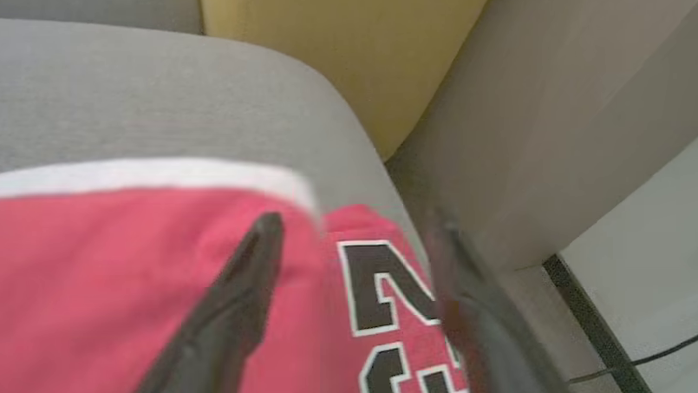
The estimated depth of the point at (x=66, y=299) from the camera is 17.2 cm.
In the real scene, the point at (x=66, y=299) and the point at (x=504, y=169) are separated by 49.1 cm, point to point.
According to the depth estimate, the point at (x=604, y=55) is 41.0 cm from the camera.
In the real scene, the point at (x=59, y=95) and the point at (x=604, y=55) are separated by 45.7 cm, point to point.
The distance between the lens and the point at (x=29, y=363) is 15.5 cm.
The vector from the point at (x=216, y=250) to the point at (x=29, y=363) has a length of 8.3 cm.
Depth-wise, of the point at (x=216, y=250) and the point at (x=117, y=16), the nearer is the point at (x=216, y=250).
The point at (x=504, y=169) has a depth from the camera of 54.4 cm.
